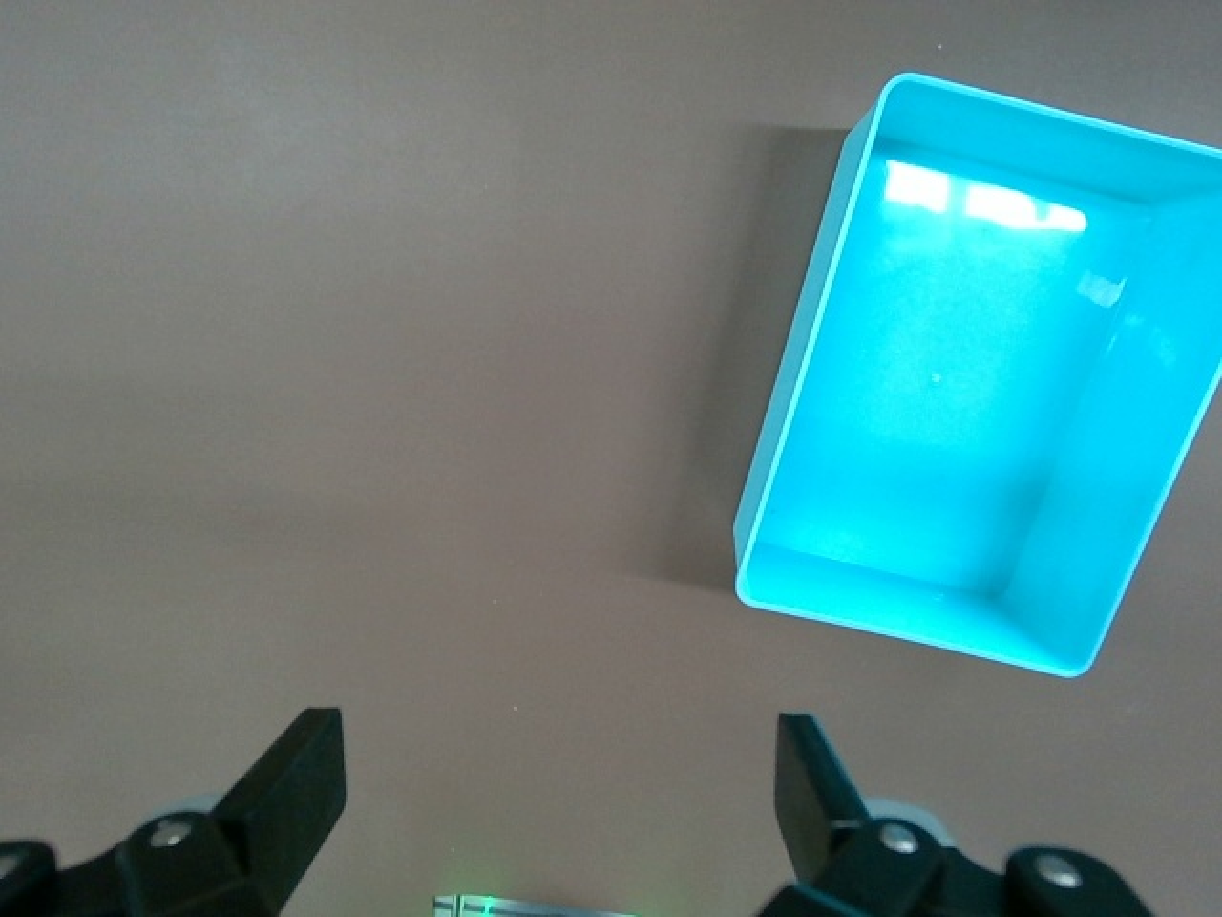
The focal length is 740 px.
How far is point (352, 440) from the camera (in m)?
0.558
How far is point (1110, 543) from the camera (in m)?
0.456
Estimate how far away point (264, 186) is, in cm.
51.3
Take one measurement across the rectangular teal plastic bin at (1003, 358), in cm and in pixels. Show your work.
Physical size ≈ 31.8 cm
Edges: (924, 642), (1068, 113)
Apparent size = √((1068 - 924)² + (642 - 113)²) = 548 px
